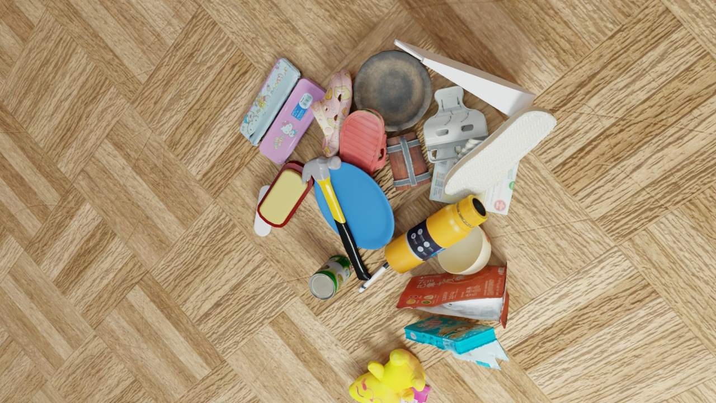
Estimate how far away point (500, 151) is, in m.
0.941
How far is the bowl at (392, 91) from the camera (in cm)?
106.4
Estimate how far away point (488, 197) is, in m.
1.067
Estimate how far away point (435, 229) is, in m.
1.052
